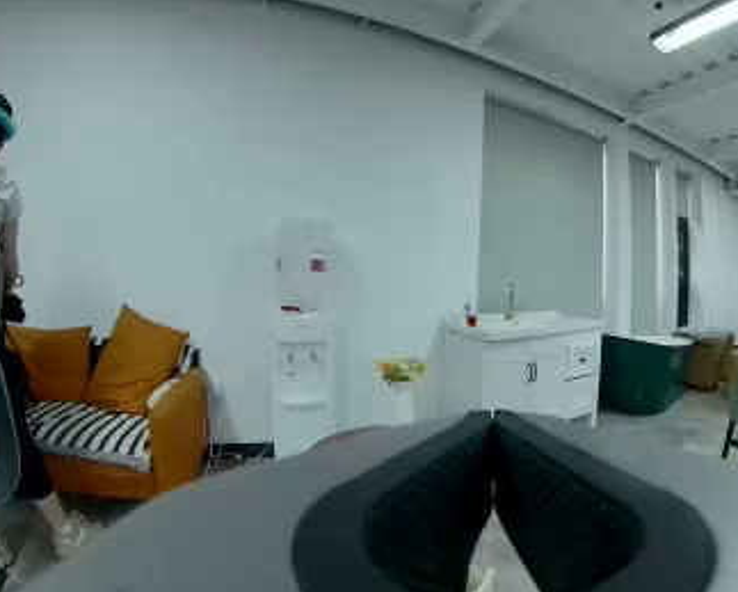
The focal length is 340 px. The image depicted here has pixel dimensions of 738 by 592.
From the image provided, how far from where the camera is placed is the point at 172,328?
6.091 feet

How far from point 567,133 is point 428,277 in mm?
1979

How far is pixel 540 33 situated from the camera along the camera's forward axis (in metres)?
1.86

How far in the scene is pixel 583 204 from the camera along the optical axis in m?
2.62

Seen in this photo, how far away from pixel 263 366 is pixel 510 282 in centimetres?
175.7

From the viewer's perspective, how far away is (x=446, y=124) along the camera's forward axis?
7.074 ft

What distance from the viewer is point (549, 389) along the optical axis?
1.91 meters

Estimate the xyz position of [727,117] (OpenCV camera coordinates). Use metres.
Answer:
(3.700, -1.854, 2.031)

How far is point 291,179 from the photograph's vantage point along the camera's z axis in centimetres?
197.5

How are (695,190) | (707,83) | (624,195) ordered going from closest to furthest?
(707,83) → (624,195) → (695,190)

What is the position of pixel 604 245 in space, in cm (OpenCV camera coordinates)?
(218.9, -43.2, 272.1)

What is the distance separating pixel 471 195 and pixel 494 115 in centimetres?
78.4

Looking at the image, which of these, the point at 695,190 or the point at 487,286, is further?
the point at 695,190

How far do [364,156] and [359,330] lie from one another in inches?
41.23

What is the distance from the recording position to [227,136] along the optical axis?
6.175ft

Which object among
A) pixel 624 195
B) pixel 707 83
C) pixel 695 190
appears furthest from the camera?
pixel 695 190

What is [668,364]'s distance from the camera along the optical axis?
1.93 m

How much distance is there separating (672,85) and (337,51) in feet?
9.59

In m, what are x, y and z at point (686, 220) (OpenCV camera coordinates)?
(3.907, -0.849, 3.038)

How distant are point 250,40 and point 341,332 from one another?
1850 mm

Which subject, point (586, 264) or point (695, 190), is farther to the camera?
point (695, 190)

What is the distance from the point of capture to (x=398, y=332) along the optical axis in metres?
2.17
